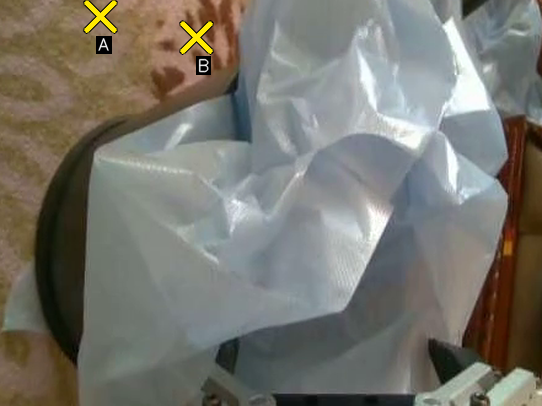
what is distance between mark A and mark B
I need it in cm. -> 11.5
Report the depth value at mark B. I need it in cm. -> 51.7
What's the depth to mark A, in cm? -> 43.9
